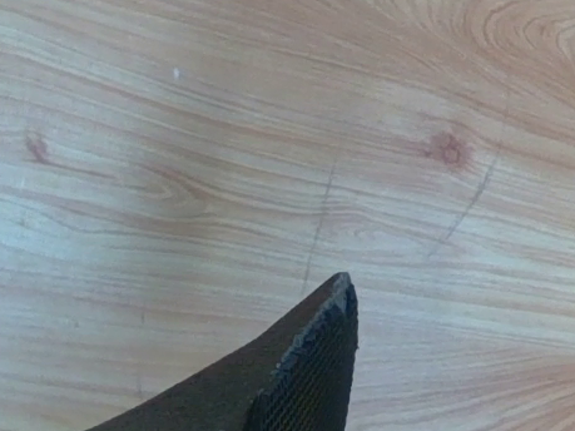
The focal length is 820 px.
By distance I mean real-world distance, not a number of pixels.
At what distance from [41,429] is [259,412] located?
0.641 feet

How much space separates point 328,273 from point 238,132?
2.19 inches

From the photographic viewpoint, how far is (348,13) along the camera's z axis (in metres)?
0.28

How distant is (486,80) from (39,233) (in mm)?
155

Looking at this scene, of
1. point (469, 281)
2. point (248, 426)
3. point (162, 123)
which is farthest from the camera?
point (469, 281)

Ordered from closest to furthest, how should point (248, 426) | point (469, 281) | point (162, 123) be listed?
point (248, 426), point (162, 123), point (469, 281)

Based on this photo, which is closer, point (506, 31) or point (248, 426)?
point (248, 426)

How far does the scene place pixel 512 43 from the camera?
28.9cm

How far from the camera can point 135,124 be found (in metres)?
0.27

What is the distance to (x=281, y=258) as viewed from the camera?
277 mm

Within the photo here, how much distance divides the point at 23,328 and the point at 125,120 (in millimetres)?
69

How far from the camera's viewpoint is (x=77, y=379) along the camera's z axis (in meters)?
0.27

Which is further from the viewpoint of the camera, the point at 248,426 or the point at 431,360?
the point at 431,360

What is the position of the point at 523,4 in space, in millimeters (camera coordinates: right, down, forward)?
(87, -78, 289)

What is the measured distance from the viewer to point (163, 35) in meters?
0.27

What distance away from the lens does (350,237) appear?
28.1cm

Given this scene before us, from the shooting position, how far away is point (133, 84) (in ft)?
0.88

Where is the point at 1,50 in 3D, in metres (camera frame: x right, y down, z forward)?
(-0.081, -0.049, 0.261)

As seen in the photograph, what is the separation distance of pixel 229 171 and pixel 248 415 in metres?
0.19

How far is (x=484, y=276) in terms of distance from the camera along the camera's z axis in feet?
0.95

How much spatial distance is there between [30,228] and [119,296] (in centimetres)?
3.2

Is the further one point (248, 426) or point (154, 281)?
point (154, 281)

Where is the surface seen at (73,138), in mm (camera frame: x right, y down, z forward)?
(-62, -23, 265)
